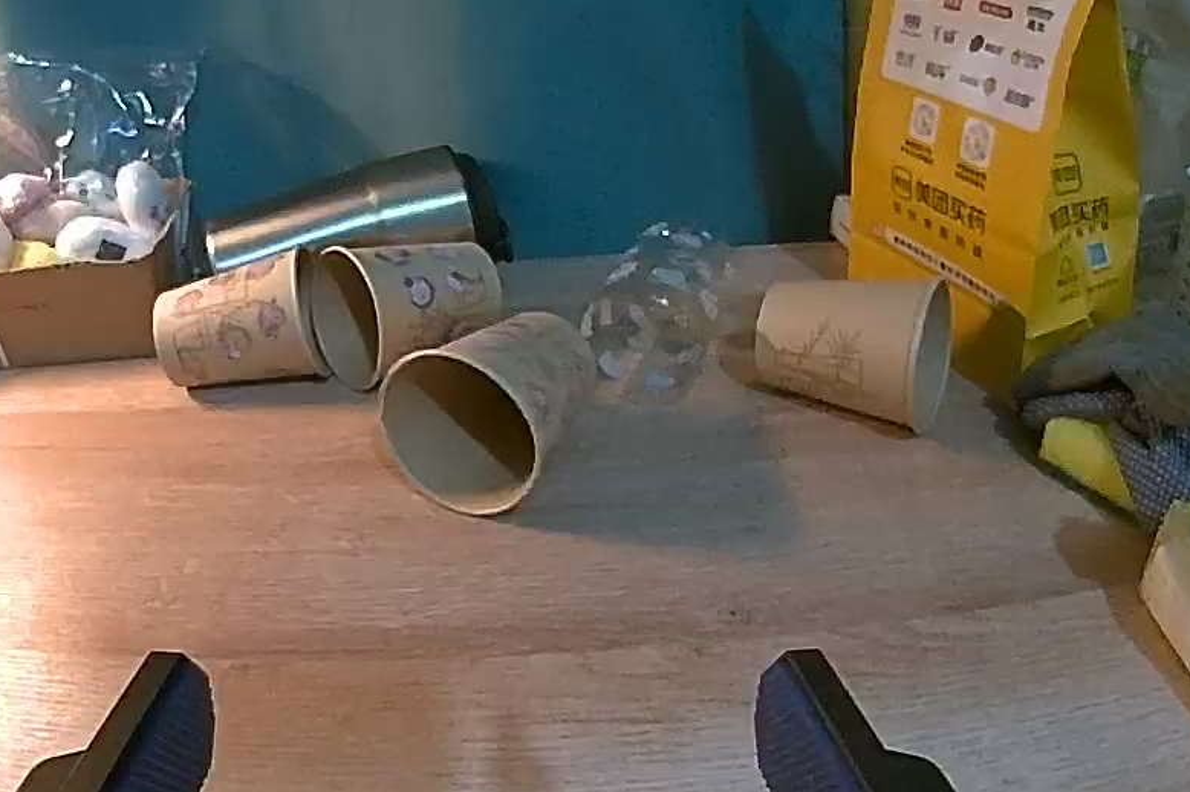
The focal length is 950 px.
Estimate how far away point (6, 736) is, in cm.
30.0
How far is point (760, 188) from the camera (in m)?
0.61
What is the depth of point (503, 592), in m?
0.36
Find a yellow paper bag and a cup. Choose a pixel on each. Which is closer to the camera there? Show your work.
Yellow paper bag: pixel (994, 112), depth ≈ 38.3 cm
Cup: pixel (476, 415), depth ≈ 43.7 cm
Comparison: 38.3 < 43.7
Closer: yellow paper bag
